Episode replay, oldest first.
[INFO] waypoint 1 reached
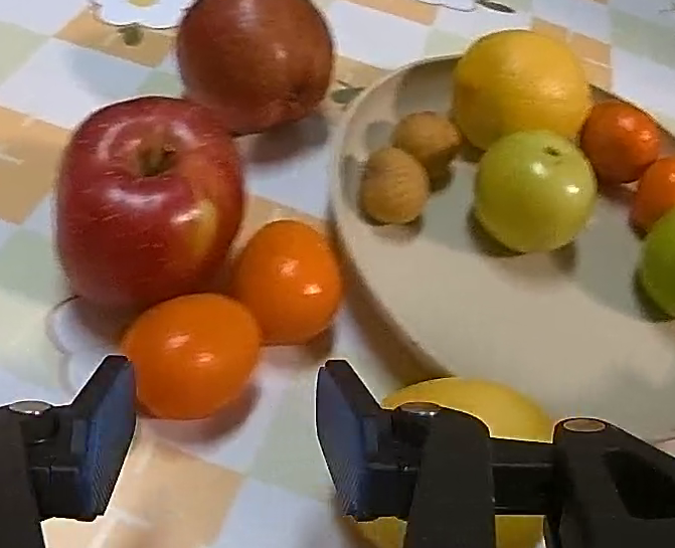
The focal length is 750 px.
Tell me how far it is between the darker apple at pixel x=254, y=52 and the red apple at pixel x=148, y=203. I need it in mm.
93
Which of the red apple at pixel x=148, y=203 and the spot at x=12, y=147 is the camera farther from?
spot at x=12, y=147
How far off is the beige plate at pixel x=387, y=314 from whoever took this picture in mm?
233
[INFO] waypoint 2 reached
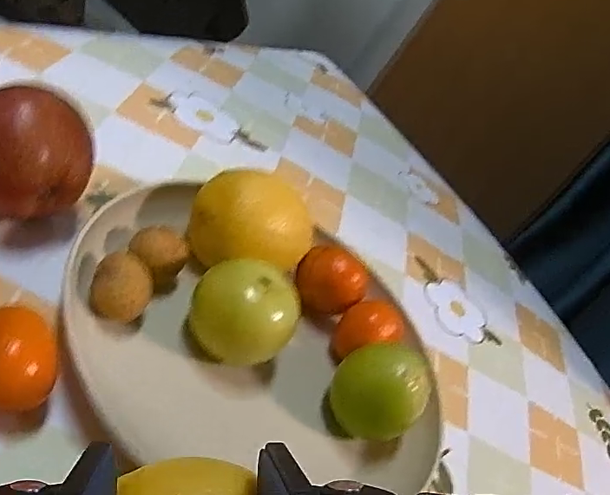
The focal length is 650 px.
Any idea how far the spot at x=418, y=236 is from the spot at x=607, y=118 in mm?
547
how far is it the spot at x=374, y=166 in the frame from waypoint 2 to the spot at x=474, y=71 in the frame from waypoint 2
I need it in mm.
427
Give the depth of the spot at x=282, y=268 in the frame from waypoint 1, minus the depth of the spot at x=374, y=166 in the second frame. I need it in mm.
-300
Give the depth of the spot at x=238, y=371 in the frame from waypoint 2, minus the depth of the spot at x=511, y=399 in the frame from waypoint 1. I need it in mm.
98
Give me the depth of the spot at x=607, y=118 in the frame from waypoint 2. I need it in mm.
859
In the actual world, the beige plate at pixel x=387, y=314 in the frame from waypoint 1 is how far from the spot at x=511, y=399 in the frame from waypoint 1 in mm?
54
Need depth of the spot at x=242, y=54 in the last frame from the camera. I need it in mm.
572
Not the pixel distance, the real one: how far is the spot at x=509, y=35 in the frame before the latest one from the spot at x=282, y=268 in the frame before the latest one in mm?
150
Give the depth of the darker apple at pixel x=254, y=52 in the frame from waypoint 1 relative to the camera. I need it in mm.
270
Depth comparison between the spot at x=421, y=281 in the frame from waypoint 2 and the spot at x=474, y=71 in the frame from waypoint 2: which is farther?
spot at x=474, y=71 in the frame from waypoint 2
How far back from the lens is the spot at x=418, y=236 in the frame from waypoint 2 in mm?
487
